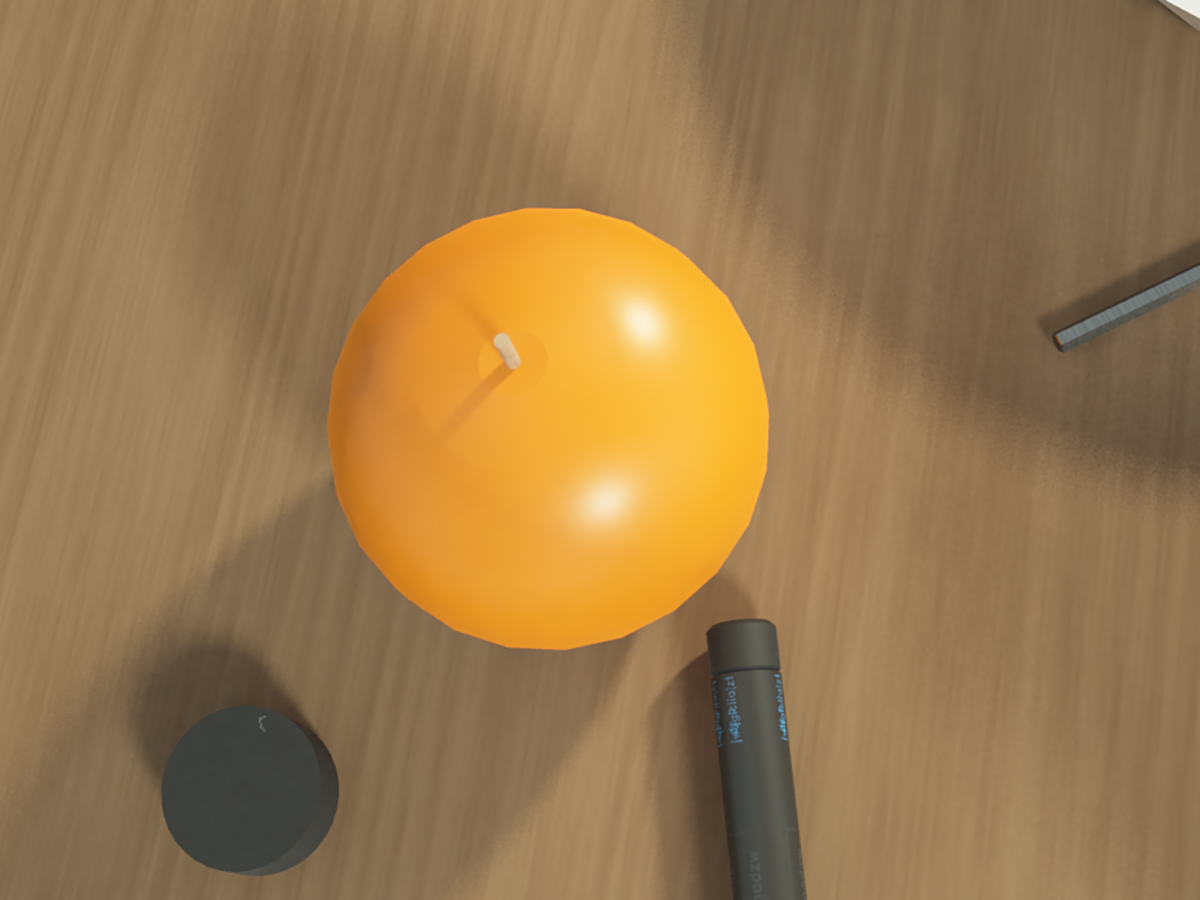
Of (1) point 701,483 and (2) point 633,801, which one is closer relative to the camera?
(1) point 701,483

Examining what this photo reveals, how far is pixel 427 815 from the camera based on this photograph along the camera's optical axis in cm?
35.0

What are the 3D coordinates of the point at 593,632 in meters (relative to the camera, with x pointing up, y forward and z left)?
(-0.032, 0.313, 0.001)

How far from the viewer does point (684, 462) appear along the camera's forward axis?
0.978 feet

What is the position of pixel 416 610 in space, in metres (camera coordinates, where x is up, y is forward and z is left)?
(-0.033, 0.362, 0.037)

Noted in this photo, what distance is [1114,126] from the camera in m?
0.372

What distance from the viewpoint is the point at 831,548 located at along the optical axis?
0.354 meters

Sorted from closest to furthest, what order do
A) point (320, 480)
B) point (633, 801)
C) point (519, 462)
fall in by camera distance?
point (519, 462)
point (633, 801)
point (320, 480)

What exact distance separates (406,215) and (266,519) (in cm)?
7.3

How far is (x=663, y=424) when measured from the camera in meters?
0.295

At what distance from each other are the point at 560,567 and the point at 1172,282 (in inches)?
5.70

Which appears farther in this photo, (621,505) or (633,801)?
(633,801)

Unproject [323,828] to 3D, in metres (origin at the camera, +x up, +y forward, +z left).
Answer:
(-0.074, 0.347, 0.054)

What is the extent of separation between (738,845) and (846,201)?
136 millimetres

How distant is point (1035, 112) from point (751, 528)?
0.353 feet

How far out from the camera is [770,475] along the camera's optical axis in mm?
360

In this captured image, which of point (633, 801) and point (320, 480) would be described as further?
point (320, 480)

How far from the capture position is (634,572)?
30.2cm

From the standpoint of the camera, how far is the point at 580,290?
29.9cm

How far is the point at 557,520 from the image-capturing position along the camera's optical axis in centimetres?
29.3

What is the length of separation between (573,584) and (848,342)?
9.7 cm

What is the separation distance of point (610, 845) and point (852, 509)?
8.1cm

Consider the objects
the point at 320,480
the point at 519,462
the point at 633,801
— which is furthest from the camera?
the point at 320,480
